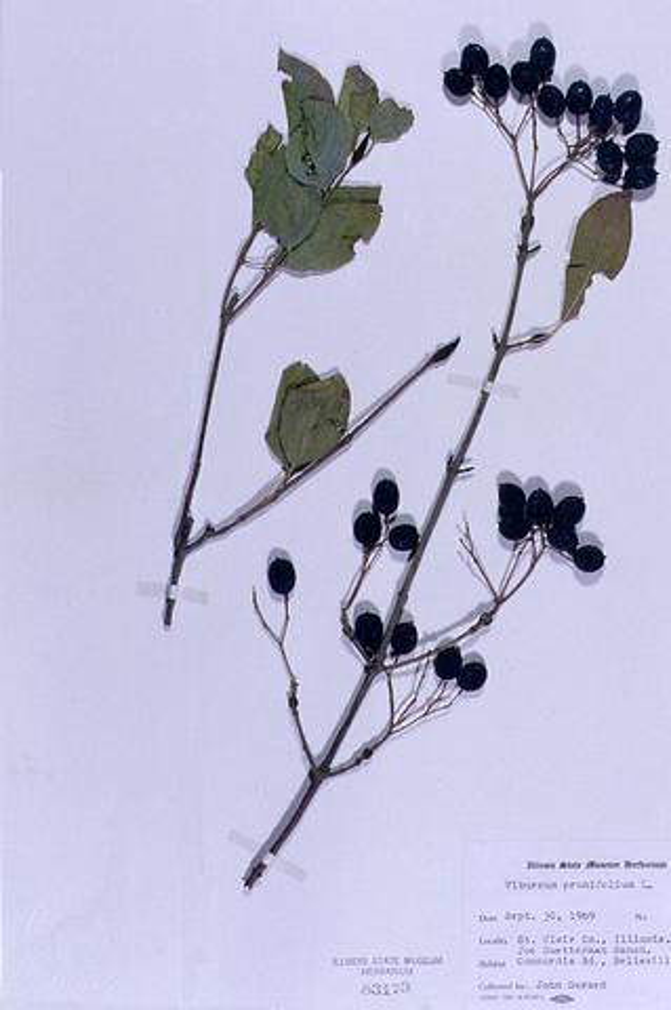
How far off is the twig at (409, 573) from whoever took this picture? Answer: 26.4 inches
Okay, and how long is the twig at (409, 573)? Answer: 11.4 inches
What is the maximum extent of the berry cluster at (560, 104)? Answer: 3.3 inches
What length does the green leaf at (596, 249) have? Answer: 2.1 inches
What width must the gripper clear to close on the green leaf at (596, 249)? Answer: 0.8 inches
